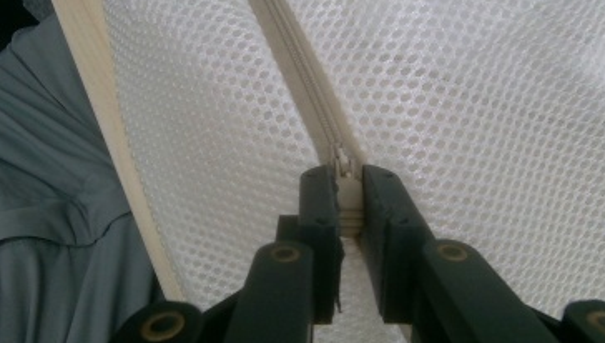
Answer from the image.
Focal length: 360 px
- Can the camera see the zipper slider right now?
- yes
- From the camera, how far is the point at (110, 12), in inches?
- 5.5 inches
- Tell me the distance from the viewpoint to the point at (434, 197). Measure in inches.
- 4.5 inches
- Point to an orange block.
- not visible
